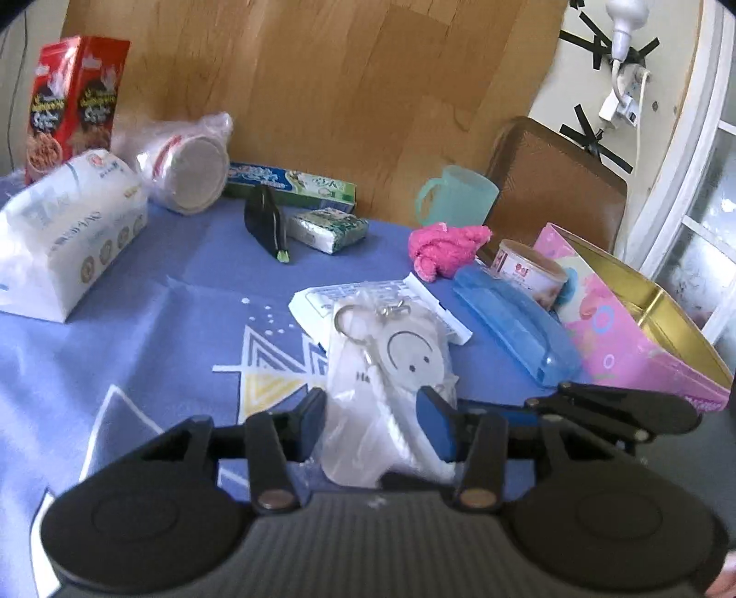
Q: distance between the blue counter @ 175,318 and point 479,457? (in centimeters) 18.2cm
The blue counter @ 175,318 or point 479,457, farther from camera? The blue counter @ 175,318
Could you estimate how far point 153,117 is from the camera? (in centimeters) 34.5cm
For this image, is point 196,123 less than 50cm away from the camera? Yes
